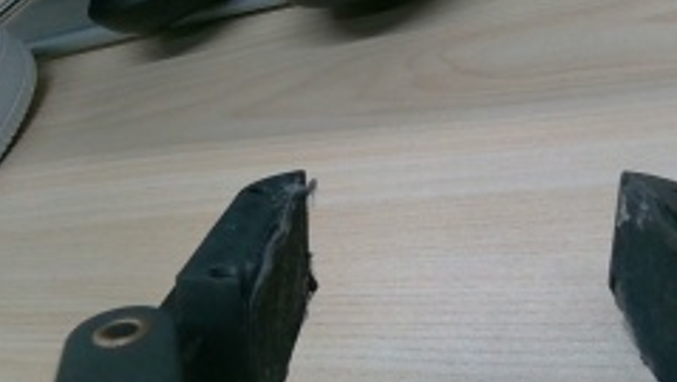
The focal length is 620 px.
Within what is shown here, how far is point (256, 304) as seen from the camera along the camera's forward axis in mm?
75

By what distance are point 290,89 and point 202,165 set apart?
1.79 inches

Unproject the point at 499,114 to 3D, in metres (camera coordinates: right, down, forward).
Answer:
(0.049, -0.023, 0.183)

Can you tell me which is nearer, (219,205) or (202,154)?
(219,205)

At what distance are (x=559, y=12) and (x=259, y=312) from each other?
0.17 meters

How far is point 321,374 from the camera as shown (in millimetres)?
149

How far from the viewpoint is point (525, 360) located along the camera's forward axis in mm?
128

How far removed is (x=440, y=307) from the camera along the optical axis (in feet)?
0.48

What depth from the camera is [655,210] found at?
81 millimetres

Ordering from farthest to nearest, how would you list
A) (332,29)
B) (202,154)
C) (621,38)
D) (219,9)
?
1. (219,9)
2. (332,29)
3. (202,154)
4. (621,38)

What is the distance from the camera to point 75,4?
0.44 m

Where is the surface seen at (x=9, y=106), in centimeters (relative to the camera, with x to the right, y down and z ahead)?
(-16.5, -4.4, 33.1)

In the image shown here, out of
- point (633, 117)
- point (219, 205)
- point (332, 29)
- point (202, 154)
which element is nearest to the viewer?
point (633, 117)

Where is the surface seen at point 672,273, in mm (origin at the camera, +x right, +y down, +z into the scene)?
(44, 11, 76)

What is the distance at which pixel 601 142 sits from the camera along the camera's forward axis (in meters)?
0.16

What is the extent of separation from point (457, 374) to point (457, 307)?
1.7 centimetres

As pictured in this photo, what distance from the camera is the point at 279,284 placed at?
8.4 cm

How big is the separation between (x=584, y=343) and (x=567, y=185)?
0.04 meters

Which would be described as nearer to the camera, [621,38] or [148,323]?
[148,323]

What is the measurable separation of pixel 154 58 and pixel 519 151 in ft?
0.74

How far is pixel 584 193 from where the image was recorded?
0.15 metres

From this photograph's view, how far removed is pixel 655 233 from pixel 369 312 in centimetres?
8.6

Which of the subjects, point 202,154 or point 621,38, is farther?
point 202,154
